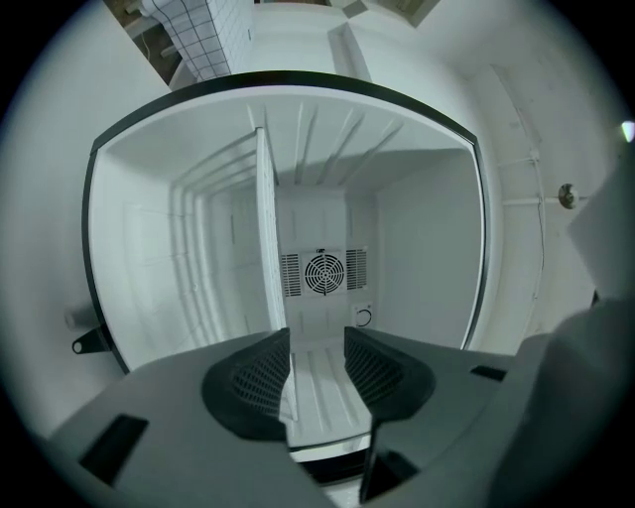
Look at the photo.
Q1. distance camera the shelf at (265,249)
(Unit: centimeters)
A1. About 13.3 centimetres

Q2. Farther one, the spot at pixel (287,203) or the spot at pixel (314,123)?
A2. The spot at pixel (287,203)

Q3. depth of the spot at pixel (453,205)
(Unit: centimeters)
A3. About 15.4 centimetres

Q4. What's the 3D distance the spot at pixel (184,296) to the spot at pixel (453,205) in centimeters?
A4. About 43.7 centimetres

